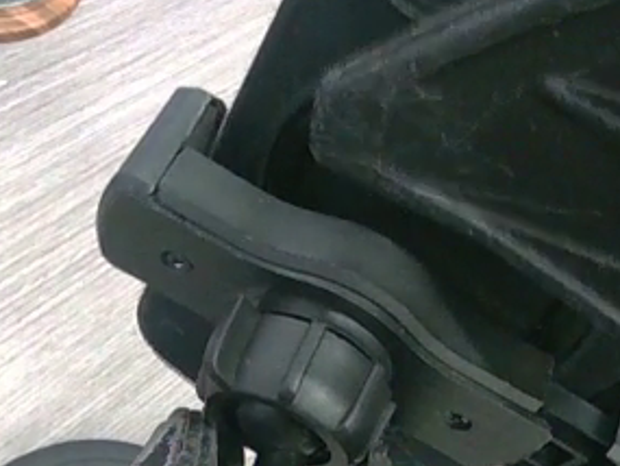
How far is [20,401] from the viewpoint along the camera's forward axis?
1.017 ft

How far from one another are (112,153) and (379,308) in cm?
27.7

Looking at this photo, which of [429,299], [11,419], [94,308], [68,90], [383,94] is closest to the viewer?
[383,94]

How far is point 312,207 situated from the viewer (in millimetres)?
138

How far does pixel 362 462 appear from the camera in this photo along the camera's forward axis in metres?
0.128

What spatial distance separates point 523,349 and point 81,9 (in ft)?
1.125

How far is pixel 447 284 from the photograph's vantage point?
0.436 ft

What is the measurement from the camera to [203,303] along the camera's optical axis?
5.47 inches

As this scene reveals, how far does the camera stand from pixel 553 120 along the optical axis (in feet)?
0.322

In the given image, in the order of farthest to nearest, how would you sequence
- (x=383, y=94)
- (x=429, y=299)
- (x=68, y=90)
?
(x=68, y=90) → (x=429, y=299) → (x=383, y=94)

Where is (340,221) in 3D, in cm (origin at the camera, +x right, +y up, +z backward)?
(0.5, 0.2, -12.9)

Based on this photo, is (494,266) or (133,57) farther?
(133,57)

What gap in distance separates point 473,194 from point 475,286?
2.5cm

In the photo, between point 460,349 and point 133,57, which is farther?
point 133,57

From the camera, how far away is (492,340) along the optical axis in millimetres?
132

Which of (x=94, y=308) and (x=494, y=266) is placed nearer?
(x=494, y=266)

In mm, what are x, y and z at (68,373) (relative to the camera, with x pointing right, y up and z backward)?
(-92, -54, -321)

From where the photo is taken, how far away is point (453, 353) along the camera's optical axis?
5.08 inches

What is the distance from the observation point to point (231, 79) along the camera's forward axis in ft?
1.398

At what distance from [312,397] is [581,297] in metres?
0.041

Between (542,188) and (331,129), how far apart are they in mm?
29

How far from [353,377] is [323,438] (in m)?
0.010

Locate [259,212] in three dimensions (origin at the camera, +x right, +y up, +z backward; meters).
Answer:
(-0.007, 0.003, -0.128)
